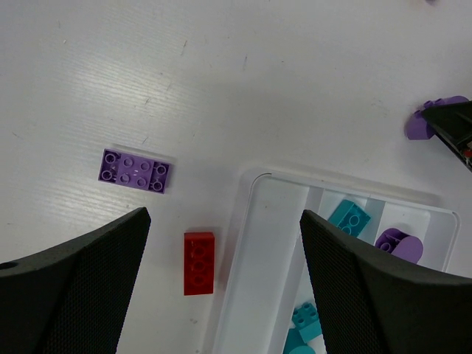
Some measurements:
1. Suppose the photo is turned upside down. Does the red lego at pixel (x=198, y=262) end up nearer the top than the purple lego at pixel (x=134, y=169)?
A: yes
B: no
A
2. With y measured downward from the top of the image, whose center has the lower y number, the purple lego at pixel (x=134, y=169) or the red lego at pixel (x=198, y=262)?
A: the purple lego
B: the red lego
A
